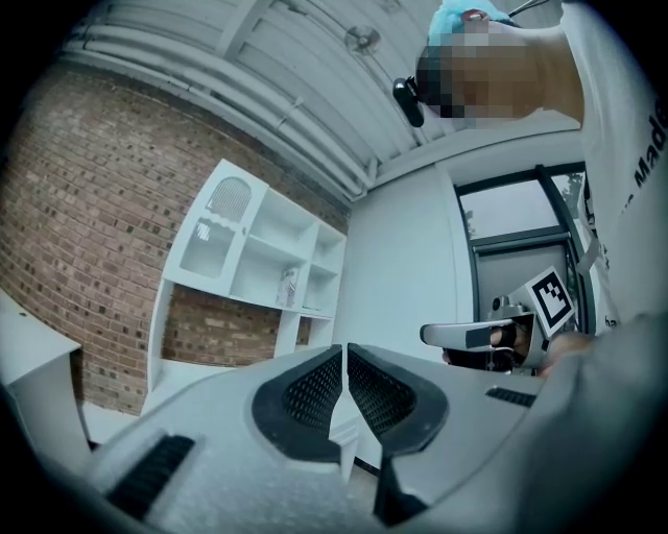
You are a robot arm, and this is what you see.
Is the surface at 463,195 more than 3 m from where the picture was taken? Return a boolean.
false

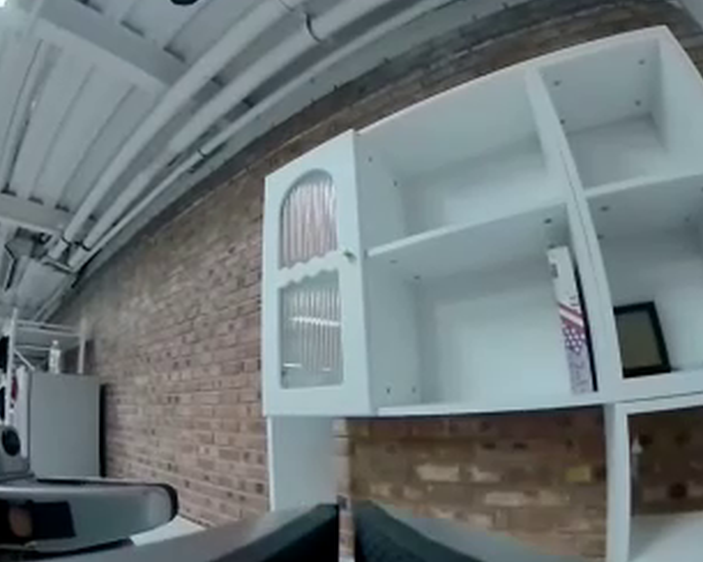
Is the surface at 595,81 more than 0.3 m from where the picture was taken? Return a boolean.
true

